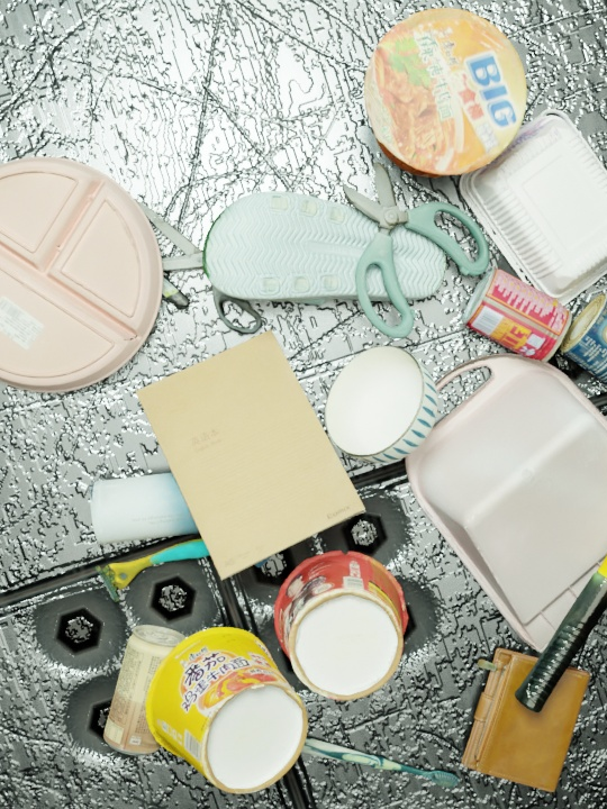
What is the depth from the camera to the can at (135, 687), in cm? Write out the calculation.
Edges: (156, 625), (127, 754)
Physical span across the view ≈ 13.2 cm
Span in the image = √((156 − 127)² + (754 − 625)²) = 132 px
Focal length ≈ 1030 px
Depth = focal length × physical span ÷ span in the image = 1030 × 13.2 ÷ 132 = 103.0 cm
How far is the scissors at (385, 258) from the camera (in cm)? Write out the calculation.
Edges: (374, 157), (472, 276)
Physical span across the view ≈ 15.0 cm
Span in the image = √((472 − 374)² + (276 − 157)²) = 154 px
Depth = focal length × physical span ÷ span in the image = 1030 × 15.0 ÷ 154 = 100.3 cm
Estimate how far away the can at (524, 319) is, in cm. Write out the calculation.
Edges: (473, 292), (561, 340)
Physical span across the view ≈ 10.1 cm
Span in the image = √((561 − 473)² + (340 − 292)²) = 100 px
Depth = focal length × physical span ÷ span in the image = 1030 × 10.1 ÷ 100 = 104.0 cm
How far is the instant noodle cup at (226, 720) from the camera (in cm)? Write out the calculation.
Edges: (163, 659), (298, 758)
Physical span across the view ≈ 16.1 cm
Span in the image = √((298 − 163)² + (758 − 659)²) = 167 px
Depth = focal length × physical span ÷ span in the image = 1030 × 16.1 ÷ 167 = 99.3 cm
